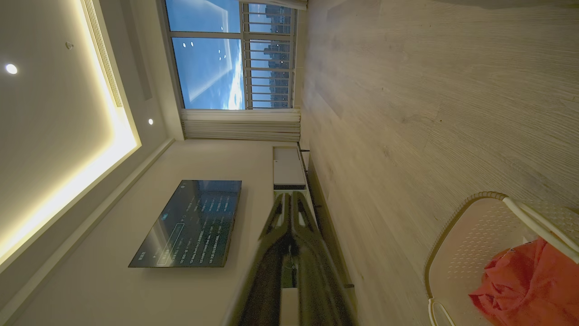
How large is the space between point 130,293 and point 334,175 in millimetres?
1776

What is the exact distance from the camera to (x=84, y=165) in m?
2.678

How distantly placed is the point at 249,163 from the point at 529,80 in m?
3.110

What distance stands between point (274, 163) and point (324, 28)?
1.473 m

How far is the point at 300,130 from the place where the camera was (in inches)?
155.86

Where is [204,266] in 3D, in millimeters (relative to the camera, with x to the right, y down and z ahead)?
(-653, 807, 1734)

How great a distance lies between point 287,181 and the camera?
223.9 centimetres

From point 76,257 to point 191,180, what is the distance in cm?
127.6

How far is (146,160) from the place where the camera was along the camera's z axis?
3.498 metres

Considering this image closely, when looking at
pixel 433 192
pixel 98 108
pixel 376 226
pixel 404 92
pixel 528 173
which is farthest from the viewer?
pixel 98 108

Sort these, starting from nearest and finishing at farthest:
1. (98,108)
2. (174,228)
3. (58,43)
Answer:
(174,228) → (58,43) → (98,108)

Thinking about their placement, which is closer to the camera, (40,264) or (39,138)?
(40,264)

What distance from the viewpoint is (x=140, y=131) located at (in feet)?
11.514

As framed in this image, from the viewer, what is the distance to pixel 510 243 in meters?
0.426

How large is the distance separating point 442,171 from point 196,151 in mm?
3730

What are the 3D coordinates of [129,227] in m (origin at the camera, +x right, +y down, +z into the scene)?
(-1.587, 0.641, 2.209)

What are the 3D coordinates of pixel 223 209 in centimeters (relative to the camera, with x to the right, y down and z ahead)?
(-66.6, 48.5, 231.0)

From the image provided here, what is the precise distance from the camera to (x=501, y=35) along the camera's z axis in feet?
1.546

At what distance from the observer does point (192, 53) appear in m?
4.107

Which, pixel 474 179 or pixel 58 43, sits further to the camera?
pixel 58 43

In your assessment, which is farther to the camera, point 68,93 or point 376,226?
point 68,93

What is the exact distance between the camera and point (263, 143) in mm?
4001

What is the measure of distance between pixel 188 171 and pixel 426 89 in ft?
10.135
